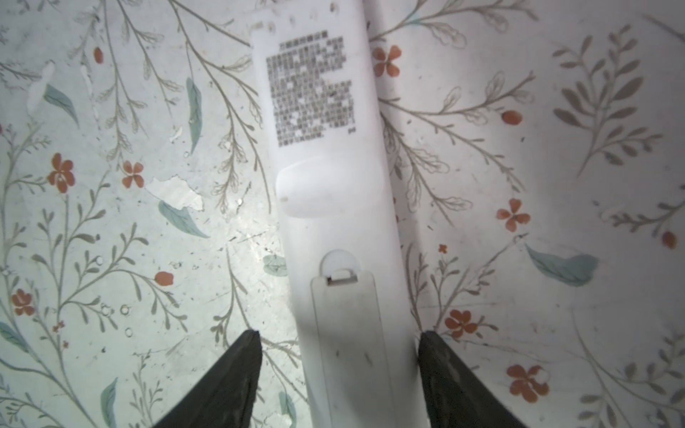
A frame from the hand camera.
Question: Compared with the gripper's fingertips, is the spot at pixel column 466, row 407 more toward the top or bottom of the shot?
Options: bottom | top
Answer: bottom

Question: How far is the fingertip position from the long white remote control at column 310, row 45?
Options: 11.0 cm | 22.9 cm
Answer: 11.0 cm

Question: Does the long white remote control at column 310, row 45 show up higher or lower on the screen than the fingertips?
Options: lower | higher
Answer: higher

